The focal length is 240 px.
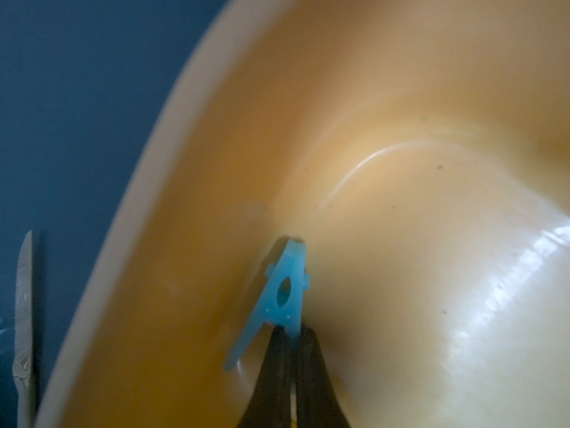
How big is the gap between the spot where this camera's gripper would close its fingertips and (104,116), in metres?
0.134

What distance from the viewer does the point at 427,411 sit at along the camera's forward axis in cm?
8.4

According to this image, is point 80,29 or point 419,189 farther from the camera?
point 80,29

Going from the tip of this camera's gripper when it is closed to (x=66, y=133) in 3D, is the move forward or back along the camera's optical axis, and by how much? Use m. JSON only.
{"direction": "forward", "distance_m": 0.037}

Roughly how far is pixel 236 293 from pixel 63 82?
0.444 ft

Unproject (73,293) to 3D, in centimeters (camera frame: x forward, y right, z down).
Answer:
(15.4, -12.9, 4.5)

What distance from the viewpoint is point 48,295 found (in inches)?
6.50

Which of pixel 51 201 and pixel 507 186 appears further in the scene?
pixel 51 201

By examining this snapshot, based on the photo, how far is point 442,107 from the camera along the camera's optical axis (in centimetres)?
6.3

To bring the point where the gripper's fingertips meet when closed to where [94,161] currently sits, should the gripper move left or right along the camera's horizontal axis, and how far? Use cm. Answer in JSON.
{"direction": "left", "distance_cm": 10.3}

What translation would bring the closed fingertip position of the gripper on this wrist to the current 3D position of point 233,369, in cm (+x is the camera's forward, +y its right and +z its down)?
(1.0, -2.7, 1.4)

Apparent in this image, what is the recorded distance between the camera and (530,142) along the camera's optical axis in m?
0.058

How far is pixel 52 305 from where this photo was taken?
166 millimetres

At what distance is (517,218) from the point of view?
0.063m

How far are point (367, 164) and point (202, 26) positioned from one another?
0.266 ft

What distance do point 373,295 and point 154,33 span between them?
133mm

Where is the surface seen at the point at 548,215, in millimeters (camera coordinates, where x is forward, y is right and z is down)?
(60, 70, 0)

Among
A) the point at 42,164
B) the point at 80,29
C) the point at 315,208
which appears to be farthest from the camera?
the point at 42,164

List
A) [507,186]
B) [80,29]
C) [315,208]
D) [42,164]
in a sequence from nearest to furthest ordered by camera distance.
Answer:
[507,186] < [315,208] < [80,29] < [42,164]

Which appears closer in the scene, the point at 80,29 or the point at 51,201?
the point at 80,29

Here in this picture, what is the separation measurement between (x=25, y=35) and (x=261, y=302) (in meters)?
0.181

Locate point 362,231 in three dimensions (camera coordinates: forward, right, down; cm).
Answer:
(8.2, 2.7, 0.6)

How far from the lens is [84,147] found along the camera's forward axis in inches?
5.10

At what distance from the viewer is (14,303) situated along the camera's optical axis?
0.183 metres

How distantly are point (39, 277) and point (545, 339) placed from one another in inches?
10.09

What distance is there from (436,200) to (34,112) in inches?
8.08

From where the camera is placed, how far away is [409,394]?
0.085 meters
